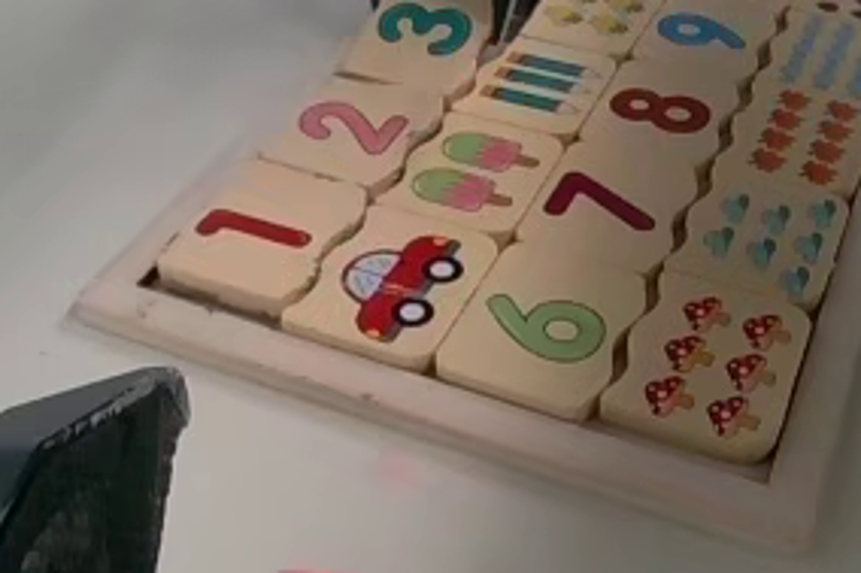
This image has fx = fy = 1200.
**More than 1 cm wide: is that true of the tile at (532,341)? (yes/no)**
yes

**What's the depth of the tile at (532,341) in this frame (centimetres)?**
20.4 cm

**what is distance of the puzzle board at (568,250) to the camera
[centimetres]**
22.2 cm

